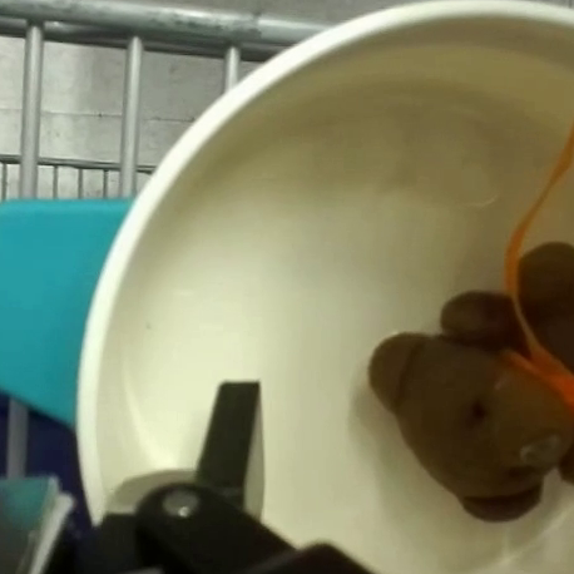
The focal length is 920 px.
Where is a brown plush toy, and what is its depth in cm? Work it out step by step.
Location: (490, 430)
Edges: (369, 371), (573, 482)
Apparent span = sqrt((573 - 369)**2 + (482 - 371)**2) = 232 px
Real span ~ 4.6 cm
Distance = focal length * real span / apparent span = 920 * 4.6 / 232 = 18.2 cm
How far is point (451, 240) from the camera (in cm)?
17.9
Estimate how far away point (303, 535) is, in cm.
18.1
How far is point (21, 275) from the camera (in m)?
0.136
